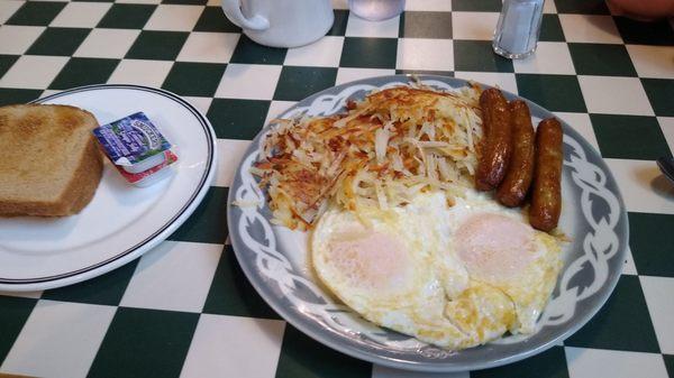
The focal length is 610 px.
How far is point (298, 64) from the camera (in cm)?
57.4
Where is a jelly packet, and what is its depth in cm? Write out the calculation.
Location: (136, 148)
Edges: (102, 125), (167, 174)
Size in pixels = sqrt((167 - 102)^2 + (174 - 125)^2) = 81 px
Actual size: about 5.9 cm
Depth = focal length * actual size / size in pixels = 610 * 5.9 / 81 = 44.4 cm
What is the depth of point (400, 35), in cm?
59.8
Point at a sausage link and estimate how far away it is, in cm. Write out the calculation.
Location: (547, 176)
Edges: (544, 230), (550, 118)
Size in pixels = sqrt((550 - 544)^2 + (230 - 118)^2) = 112 px
Actual size: about 7.4 cm
Depth = focal length * actual size / size in pixels = 610 * 7.4 / 112 = 40.3 cm
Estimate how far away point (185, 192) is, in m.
0.435
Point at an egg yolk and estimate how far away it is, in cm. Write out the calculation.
Location: (371, 260)
Edges: (329, 246), (409, 274)
Size in pixels = sqrt((409 - 329)^2 + (274 - 246)^2) = 85 px
Actual size: about 5.3 cm
Depth = focal length * actual size / size in pixels = 610 * 5.3 / 85 = 38.0 cm
